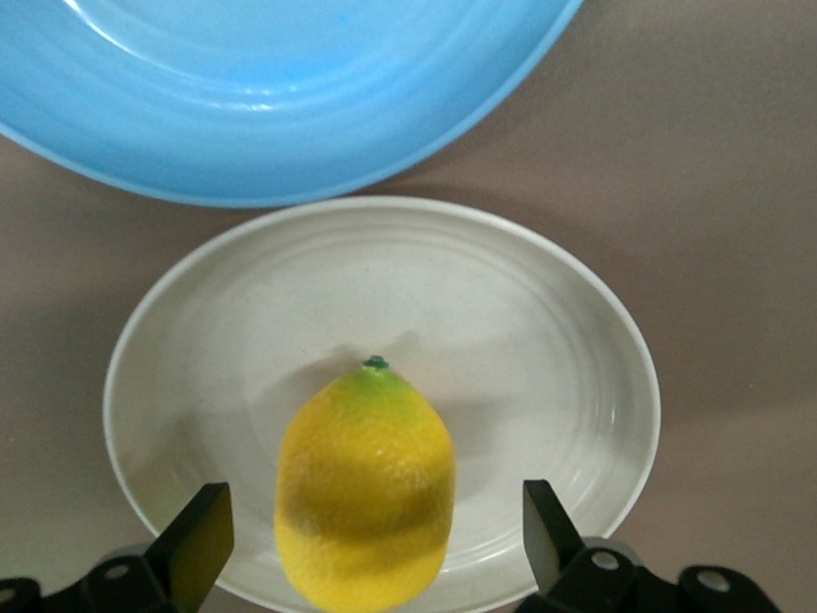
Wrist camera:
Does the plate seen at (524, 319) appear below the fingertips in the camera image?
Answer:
no
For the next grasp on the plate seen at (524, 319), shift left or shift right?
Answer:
right
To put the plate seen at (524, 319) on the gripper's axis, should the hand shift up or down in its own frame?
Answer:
up
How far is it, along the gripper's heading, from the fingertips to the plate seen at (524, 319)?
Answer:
~0.3 in
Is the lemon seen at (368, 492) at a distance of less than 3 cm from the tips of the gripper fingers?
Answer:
yes
